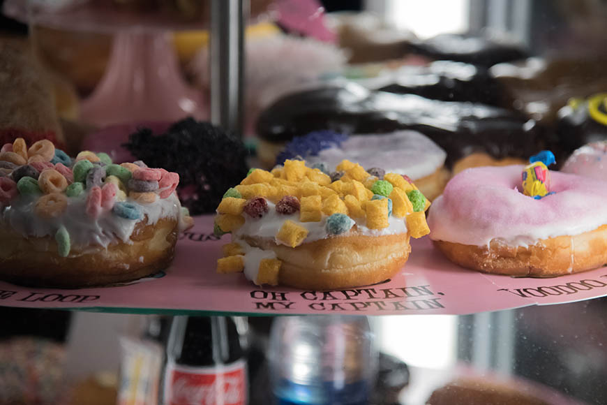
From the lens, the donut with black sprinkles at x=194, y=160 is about 22.3 inches away.
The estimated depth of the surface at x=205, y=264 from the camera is 20.2 inches.
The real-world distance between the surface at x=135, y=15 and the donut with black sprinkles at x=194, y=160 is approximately 8.2 inches.
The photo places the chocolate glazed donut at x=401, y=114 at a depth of 24.9 inches.
